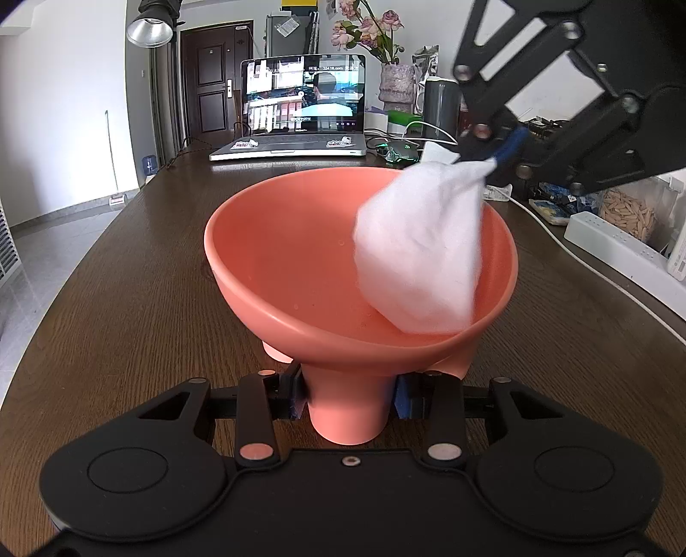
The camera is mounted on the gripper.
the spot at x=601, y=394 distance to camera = 14.7 centimetres.
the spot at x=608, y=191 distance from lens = 35.5 centimetres.
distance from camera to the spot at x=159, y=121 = 301.4 centimetres.
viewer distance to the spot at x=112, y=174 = 242.4 centimetres.
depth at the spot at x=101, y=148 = 225.5 centimetres.
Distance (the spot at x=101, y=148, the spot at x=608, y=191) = 367.8 centimetres.
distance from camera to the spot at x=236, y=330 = 19.4 centimetres.
